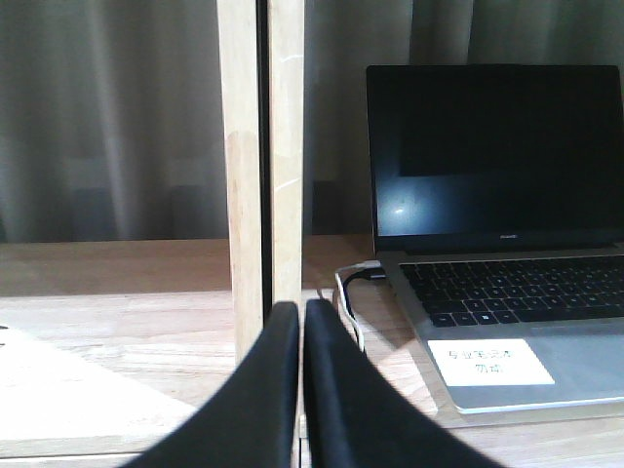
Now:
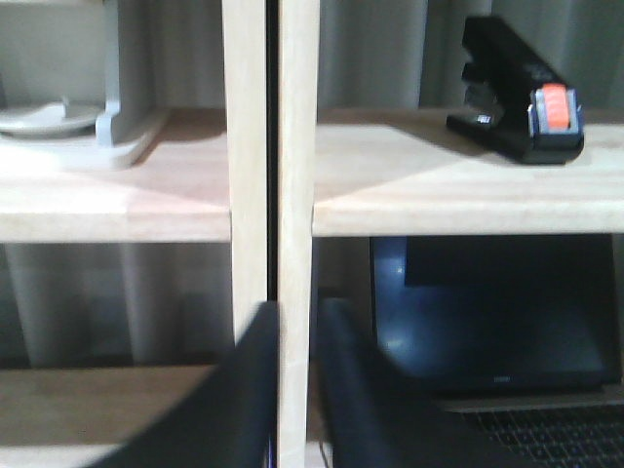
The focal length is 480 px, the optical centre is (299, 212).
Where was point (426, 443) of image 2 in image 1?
on the gripper
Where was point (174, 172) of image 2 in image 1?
out of view
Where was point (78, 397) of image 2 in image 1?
[60, 261]
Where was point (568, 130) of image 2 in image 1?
out of view
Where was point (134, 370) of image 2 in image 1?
[120, 242]
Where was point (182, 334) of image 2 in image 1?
[172, 220]
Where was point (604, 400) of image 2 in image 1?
[617, 252]
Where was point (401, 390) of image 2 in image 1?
on the gripper
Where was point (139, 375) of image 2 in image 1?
[126, 246]
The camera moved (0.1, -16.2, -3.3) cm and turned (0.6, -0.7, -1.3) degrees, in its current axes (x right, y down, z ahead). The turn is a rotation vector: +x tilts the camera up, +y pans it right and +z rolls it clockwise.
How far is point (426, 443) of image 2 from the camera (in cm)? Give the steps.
Same point in image 1: it moves with the camera, so can't triangulate
Depth by eye: about 6.7 cm
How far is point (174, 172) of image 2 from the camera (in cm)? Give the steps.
Same point in image 1: out of view, so can't triangulate
Depth by eye: about 30.2 cm
